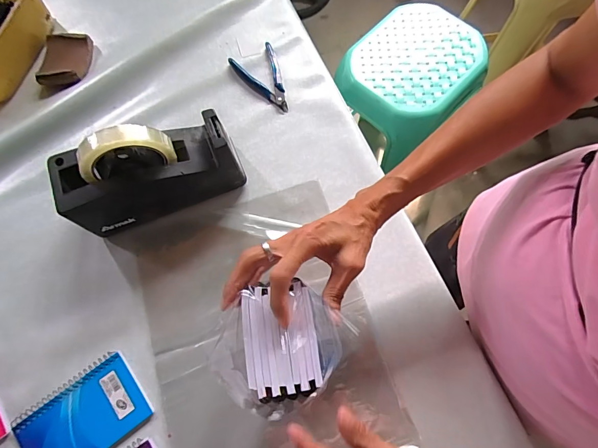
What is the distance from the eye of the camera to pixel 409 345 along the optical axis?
0.423m

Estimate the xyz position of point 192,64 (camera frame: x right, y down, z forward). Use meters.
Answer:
(-0.163, -0.246, 0.557)

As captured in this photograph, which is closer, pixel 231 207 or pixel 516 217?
pixel 516 217

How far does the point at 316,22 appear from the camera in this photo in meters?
1.762

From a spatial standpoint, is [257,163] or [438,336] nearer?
[438,336]

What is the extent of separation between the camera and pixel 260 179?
0.496 metres

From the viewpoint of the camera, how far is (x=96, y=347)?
42.6cm

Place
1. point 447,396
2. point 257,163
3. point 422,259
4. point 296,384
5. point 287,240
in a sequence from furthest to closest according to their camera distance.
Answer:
1. point 257,163
2. point 422,259
3. point 447,396
4. point 287,240
5. point 296,384

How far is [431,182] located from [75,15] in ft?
2.112

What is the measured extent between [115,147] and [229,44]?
292 millimetres

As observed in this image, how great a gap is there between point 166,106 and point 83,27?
0.730ft

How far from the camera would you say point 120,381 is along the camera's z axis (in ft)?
1.358

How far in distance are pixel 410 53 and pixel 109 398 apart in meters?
0.892

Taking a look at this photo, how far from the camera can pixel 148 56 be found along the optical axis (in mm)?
549

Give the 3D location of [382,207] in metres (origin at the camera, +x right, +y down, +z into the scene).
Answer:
(0.078, -0.015, 0.338)

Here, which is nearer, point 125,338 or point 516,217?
point 516,217

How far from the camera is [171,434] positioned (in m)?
0.399

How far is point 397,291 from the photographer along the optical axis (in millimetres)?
441

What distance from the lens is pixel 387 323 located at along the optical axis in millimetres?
430

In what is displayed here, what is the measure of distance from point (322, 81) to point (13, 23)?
46.8cm

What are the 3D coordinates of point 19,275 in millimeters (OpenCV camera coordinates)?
(-354, 66, 460)

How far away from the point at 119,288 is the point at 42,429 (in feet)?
0.547

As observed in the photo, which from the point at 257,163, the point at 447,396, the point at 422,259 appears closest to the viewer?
the point at 447,396
